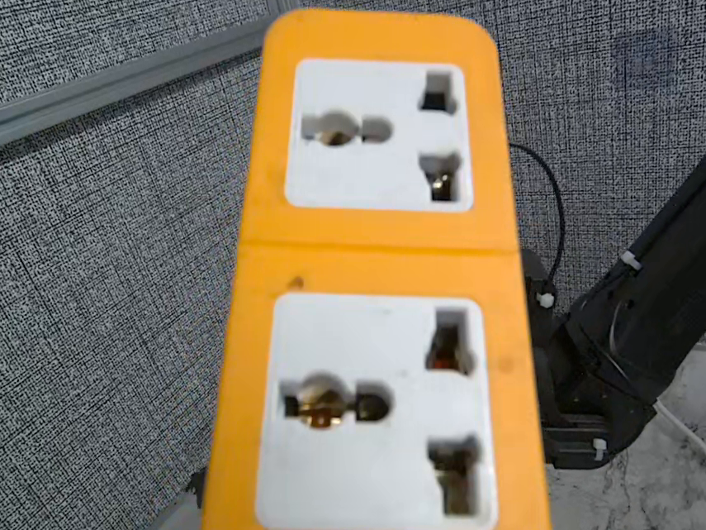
Tell me how far into the scene the spot at pixel (674,455) sits, measured from the camera. Use cm. Digits only.
58.4
is the spot at pixel (379,25) more distant from the lens than the spot at pixel (588,312)
(Y/N)
N
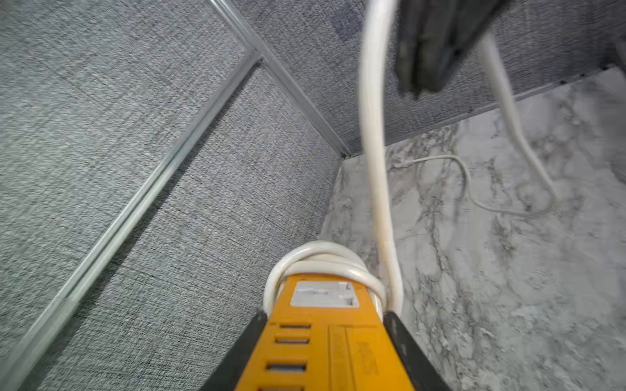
Tell me how far into the scene the spot at pixel (348,360) sits, measured from the camera. Use cm. Digits only.
6.0
is the spot at pixel (305,165) more distant from the lens than the spot at pixel (551,193)
(Y/N)
Y
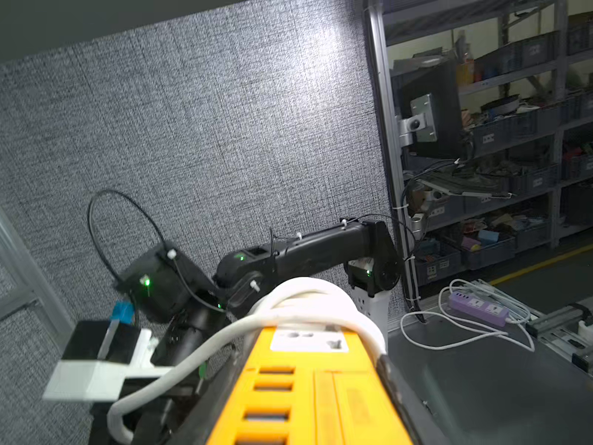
Tell me how far into the scene the spot at pixel (97,311) sits, measured from the camera. Use cm. Digits only.
71.2
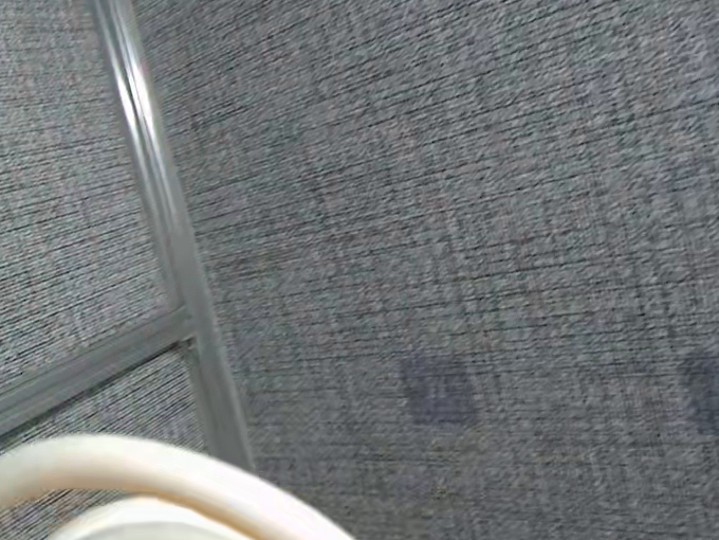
Tell me how far into the scene the spot at pixel (556,414) sits, measured from the camera. Use cm. Digits only.
70.1
